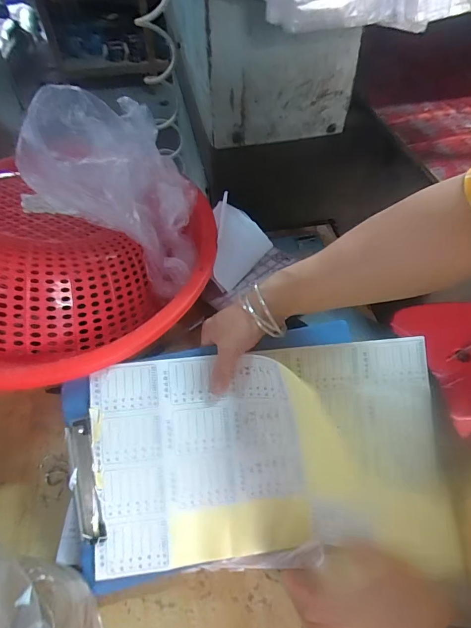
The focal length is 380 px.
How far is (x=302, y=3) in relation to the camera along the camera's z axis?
364 mm

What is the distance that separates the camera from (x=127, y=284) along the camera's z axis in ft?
1.426

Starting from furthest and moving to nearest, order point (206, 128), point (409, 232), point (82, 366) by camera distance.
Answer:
point (206, 128) > point (82, 366) > point (409, 232)

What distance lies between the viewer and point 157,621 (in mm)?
366

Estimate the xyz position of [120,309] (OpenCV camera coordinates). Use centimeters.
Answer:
(-13.2, -0.5, 43.6)

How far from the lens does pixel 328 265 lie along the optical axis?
33.4 cm

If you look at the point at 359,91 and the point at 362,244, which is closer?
the point at 362,244

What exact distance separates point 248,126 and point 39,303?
350mm

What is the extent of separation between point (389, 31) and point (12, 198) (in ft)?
1.622

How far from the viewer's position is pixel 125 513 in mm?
371

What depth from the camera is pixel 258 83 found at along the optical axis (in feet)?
1.548

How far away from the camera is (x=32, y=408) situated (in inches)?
18.68

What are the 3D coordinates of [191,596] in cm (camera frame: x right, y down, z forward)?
(-4.4, 28.1, 37.8)

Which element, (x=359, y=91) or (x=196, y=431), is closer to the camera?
(x=196, y=431)

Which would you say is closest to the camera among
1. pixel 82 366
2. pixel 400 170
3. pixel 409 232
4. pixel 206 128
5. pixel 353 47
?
pixel 409 232

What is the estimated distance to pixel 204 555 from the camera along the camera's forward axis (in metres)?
0.377

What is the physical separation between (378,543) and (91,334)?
1.166 feet

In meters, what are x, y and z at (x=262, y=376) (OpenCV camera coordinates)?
(0.028, 0.065, 0.395)

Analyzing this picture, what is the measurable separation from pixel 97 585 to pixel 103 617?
3.5 cm

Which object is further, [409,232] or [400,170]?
[400,170]

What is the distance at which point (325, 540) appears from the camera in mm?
388

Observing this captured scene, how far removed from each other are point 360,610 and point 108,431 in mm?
279

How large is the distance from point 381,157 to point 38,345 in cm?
57.6
